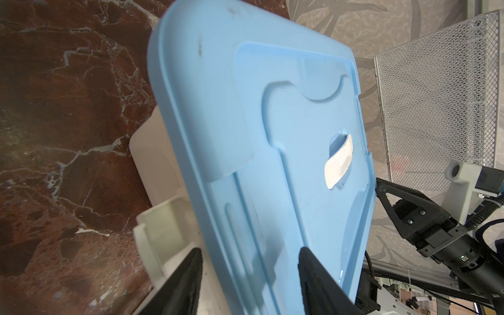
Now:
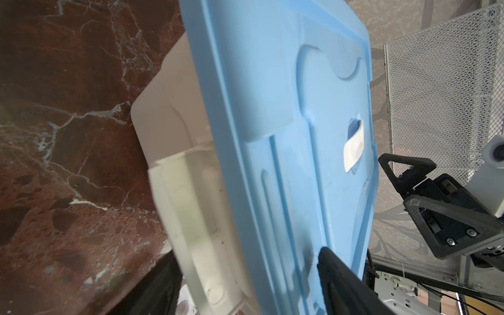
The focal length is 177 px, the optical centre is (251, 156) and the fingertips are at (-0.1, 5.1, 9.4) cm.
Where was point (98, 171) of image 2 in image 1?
[101, 201]
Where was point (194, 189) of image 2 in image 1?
[179, 230]
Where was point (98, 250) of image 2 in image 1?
[102, 273]
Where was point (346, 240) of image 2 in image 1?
[334, 251]
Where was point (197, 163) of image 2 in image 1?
[180, 207]
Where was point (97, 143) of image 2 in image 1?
[99, 176]
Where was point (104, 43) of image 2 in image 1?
[105, 85]
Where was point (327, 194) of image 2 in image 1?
[305, 214]
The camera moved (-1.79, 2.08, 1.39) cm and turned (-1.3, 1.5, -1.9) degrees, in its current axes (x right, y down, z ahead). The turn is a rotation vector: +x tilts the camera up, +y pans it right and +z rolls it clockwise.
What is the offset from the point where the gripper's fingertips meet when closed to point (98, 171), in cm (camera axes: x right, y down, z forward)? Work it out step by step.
Same point in image 1: (101, 201)
Lens distortion: small, but non-square pixels can throw off triangulation
Depth by eye ≈ 16.5 cm
Right of the camera = (x - centre x) × depth / focal length = (98 - 251) × 16.5 / 177 = -14.3 cm
Down from the camera = (y - centre y) × depth / focal length = (171 - 156) × 16.5 / 177 = 1.4 cm
From the fingertips = (right, down, depth) - fingertips = (-14.3, 1.4, 16.5) - (-0.1, 5.1, 9.4) = (-14.2, -3.7, 7.1) cm
Would the fingertips close on that exact spot? no
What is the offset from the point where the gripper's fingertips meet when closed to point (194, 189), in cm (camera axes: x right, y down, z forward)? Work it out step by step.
Same point in image 1: (179, 230)
Lens distortion: small, but non-square pixels can throw off triangulation
Depth by eye ≈ 8.3 cm
Right of the camera ≈ -2.7 cm
Down from the camera ≈ 1.4 cm
From the fingertips = (right, down, depth) - fingertips = (-2.7, 1.4, 8.3) - (-0.1, 5.1, 9.4) = (-2.6, -3.7, -1.1) cm
Would the fingertips close on that exact spot? no
